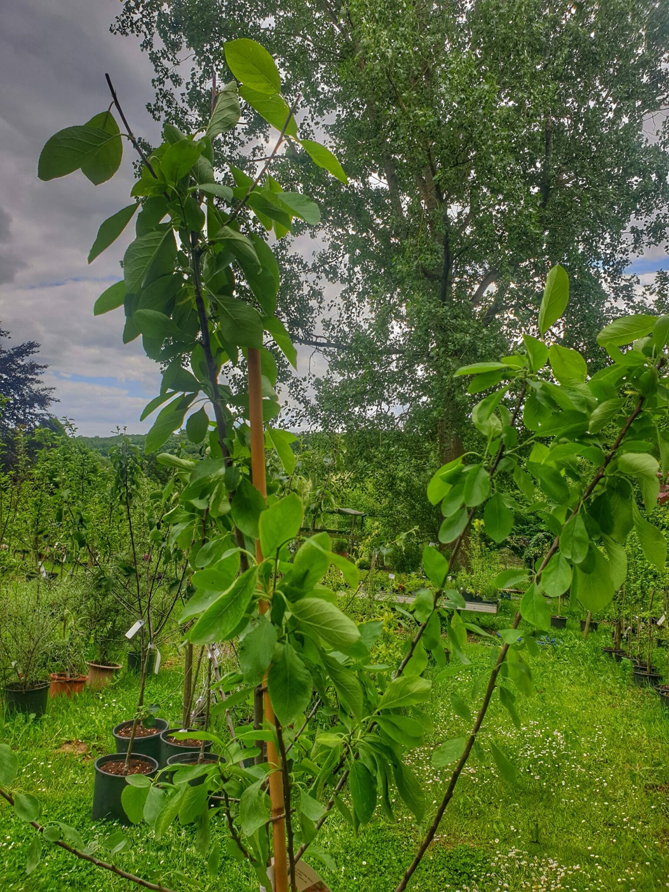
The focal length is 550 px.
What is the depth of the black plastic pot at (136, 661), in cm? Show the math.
Opposite edges: (127, 662), (155, 662)
Real span: about 23.3 cm
Apparent span = 155 - 127 = 28 px
Distance = focal length * real span / apparent span = 550 * 23.3 / 28 = 457.7 cm
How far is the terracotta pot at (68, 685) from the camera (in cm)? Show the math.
Opposite edges: (49, 684), (85, 684)
Real span: about 25.8 cm
Apparent span = 85 - 49 = 36 px
Distance = focal length * real span / apparent span = 550 * 25.8 / 36 = 394.2 cm
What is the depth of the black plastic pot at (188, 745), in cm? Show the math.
Opposite edges: (158, 761), (211, 743)
Real span: about 26.5 cm
Apparent span = sqrt((211 - 158)^2 + (761 - 743)^2) = 56 px
Distance = focal length * real span / apparent span = 550 * 26.5 / 56 = 260.3 cm
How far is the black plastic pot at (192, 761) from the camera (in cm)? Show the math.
Opposite edges: (167, 759), (220, 758)
Real span: about 22.6 cm
Apparent span = sqrt((220 - 167)^2 + (759 - 758)^2) = 53 px
Distance = focal length * real span / apparent span = 550 * 22.6 / 53 = 234.5 cm
